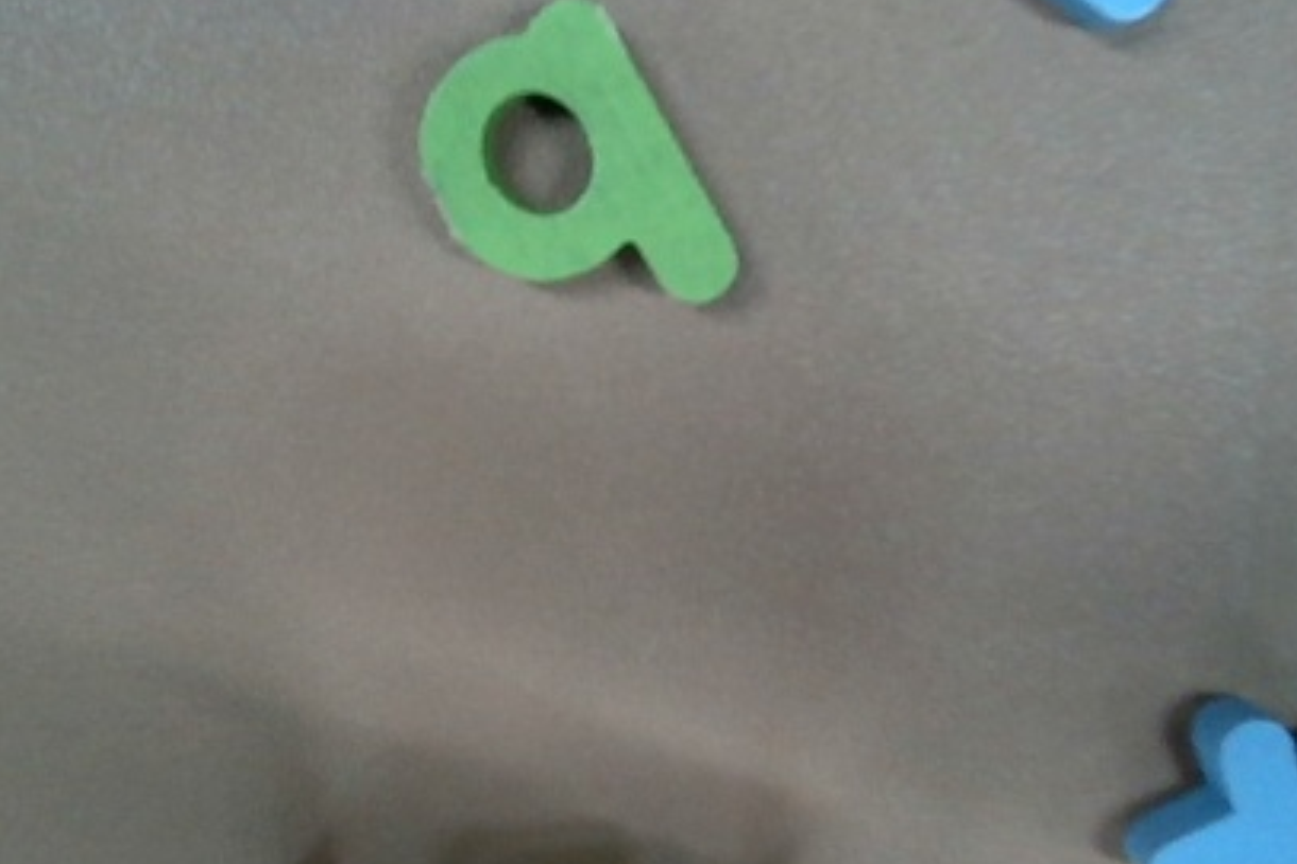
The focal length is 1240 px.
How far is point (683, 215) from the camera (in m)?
0.122
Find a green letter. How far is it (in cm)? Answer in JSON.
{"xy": [645, 199], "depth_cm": 12.2}
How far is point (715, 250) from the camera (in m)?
0.123
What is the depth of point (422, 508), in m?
0.136
